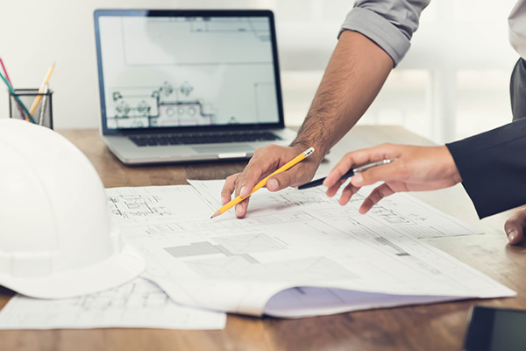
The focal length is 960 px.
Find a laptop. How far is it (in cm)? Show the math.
Pixel: (188, 83)
Endpoints: (99, 75), (280, 92)
Size in pixels = √((280 − 99)² + (92 − 75)²) = 182 px
Physical size ≈ 33.9 cm
Depth = focal length × physical size ÷ size in pixels = 960 × 33.9 ÷ 182 = 178.8 cm
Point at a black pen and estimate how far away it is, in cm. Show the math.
Pixel: (346, 174)
Endpoints: (298, 188), (395, 159)
Size in pixels = √((395 − 298)² + (188 − 159)²) = 101 px
Physical size ≈ 13.2 cm
Depth = focal length × physical size ÷ size in pixels = 960 × 13.2 ÷ 101 = 125.5 cm
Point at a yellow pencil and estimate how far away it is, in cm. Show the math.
Pixel: (264, 181)
Endpoints: (210, 218), (313, 147)
Size in pixels = √((313 − 210)² + (218 − 147)²) = 125 px
Physical size ≈ 17.2 cm
Depth = focal length × physical size ÷ size in pixels = 960 × 17.2 ÷ 125 = 132.1 cm
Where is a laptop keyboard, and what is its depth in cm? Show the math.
Pixel: (202, 138)
Endpoints: (131, 139), (278, 136)
Size in pixels = √((278 − 131)² + (139 − 136)²) = 147 px
Physical size ≈ 26.8 cm
Depth = focal length × physical size ÷ size in pixels = 960 × 26.8 ÷ 147 = 175.0 cm
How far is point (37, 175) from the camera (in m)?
1.051
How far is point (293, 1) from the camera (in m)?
2.173
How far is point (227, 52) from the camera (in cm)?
184.0
